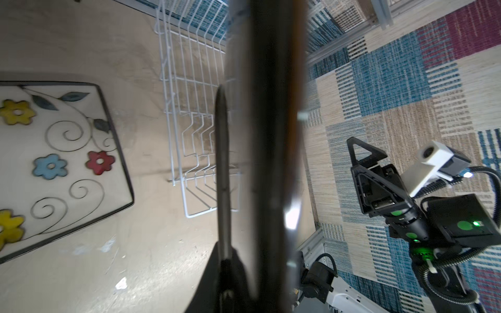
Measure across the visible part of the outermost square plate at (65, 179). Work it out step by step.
True size ~ 22.1 cm
Edge pixels: (67, 82), (67, 234)
Size in the image = 234 - 82 = 152 px
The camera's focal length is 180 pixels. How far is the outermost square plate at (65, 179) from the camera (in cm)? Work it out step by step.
Depth = focal length * true size / size in the image = 180 * 22.1 / 152 = 26.2 cm
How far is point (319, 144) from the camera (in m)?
0.823
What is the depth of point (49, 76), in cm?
28.7
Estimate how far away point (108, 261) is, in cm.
30.3
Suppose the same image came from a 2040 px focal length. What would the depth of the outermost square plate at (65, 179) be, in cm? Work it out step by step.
Depth = focal length * true size / size in the image = 2040 * 22.1 / 152 = 296.6 cm
